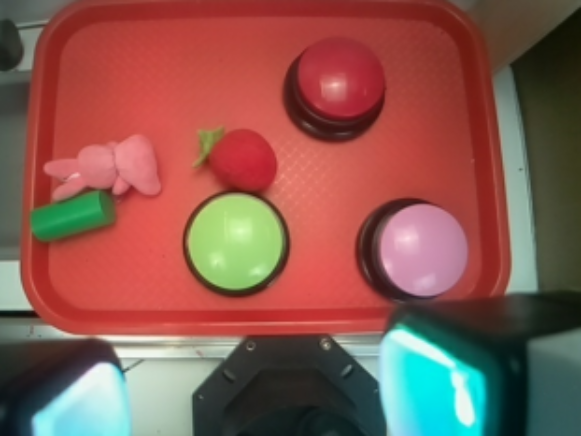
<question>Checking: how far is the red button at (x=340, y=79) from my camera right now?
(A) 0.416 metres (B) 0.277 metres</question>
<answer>B</answer>
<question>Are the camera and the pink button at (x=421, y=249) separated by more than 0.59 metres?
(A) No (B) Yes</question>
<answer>A</answer>
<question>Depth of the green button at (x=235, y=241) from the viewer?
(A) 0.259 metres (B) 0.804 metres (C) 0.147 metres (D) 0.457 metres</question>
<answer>A</answer>
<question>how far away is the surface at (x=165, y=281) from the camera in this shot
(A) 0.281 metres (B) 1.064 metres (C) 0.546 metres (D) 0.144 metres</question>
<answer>A</answer>
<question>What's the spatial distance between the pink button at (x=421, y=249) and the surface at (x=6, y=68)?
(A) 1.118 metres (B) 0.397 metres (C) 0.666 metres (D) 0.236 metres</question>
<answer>B</answer>
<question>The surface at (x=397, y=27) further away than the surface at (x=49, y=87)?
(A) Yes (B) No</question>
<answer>A</answer>
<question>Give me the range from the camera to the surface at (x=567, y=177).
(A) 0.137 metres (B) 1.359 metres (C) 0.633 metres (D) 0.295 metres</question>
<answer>D</answer>
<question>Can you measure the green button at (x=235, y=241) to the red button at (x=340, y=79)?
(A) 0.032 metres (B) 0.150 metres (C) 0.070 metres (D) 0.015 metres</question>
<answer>B</answer>
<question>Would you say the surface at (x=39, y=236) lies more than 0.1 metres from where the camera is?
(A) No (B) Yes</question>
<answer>B</answer>
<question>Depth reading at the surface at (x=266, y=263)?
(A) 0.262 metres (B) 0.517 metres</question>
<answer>A</answer>
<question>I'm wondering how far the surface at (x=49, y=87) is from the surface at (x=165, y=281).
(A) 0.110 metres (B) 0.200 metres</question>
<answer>B</answer>
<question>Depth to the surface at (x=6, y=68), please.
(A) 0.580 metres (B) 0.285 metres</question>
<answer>B</answer>
